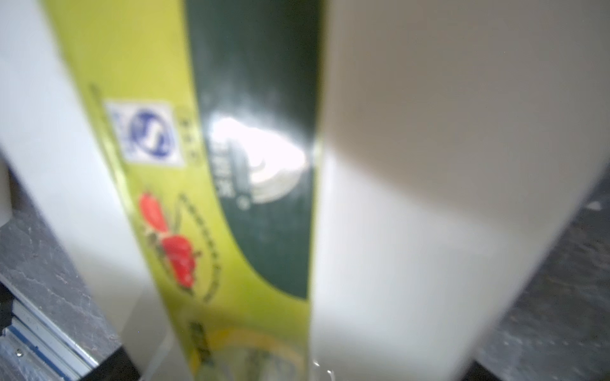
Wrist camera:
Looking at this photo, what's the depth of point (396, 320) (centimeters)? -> 5.6 centimeters
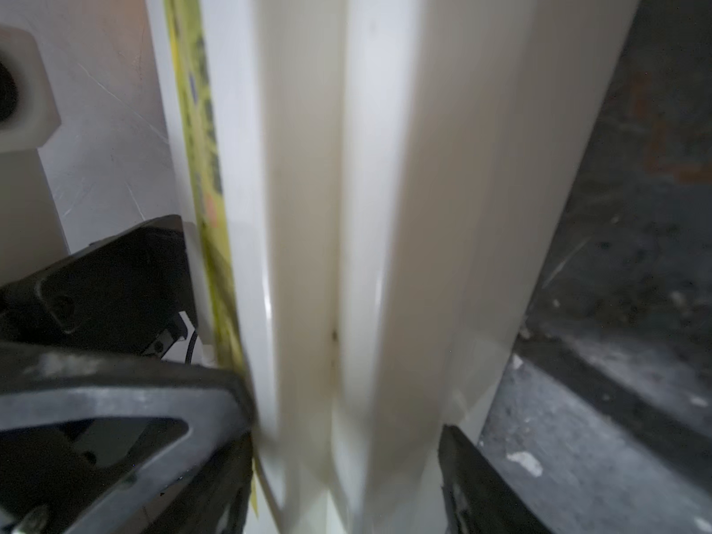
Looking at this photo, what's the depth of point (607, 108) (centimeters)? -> 8.0 centimeters
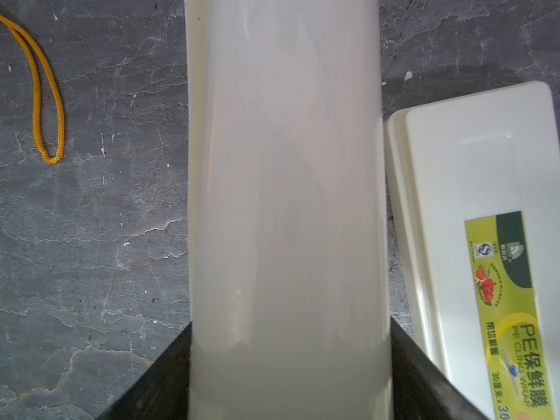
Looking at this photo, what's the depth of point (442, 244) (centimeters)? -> 12.4 centimeters
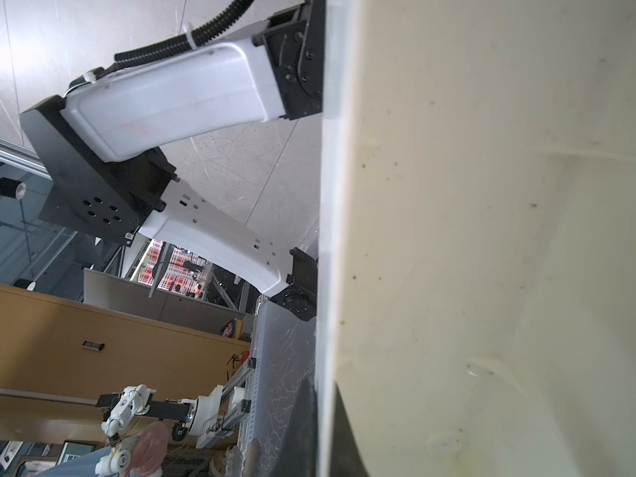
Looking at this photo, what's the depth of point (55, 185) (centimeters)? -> 25.9 centimeters
